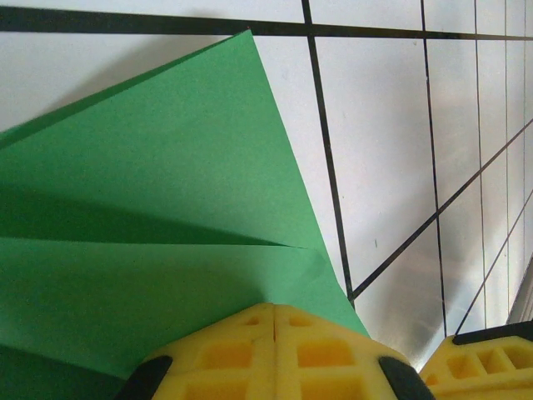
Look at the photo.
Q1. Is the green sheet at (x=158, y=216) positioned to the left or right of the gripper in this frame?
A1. left

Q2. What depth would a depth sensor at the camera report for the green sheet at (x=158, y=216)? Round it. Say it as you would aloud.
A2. three inches

